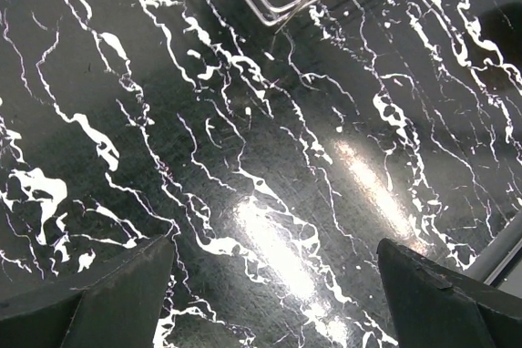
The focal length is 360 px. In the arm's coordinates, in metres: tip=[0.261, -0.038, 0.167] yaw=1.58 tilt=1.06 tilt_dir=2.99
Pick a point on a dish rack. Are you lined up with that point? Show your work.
Dish rack: at (276, 0)
Going straight down, the gripper lands at: (225, 255)
Offset right in the picture ~ 0.039 m
Offset up in the picture ~ 0.244 m
Picture right, in the arm's axes = (cos(yaw), sin(yaw)) = (cos(1.58), sin(1.58)) = (-0.009, 1.000)
Picture up, in the arm's axes = (-sin(yaw), cos(yaw)) = (-1.000, -0.009)
Move = offset right * picture right + offset up * picture up = 0.039 * (-0.009, 1.000) + 0.244 * (-1.000, -0.009) = (-0.244, 0.037) m
Target = tip + move = (0.261, -0.038) + (-0.244, 0.037) = (0.017, -0.001) m
Distance to move = sqrt((-0.244)**2 + 0.037**2) = 0.247 m
Lined up (within 0.02 m)? 0.247 >= 0.02, so no
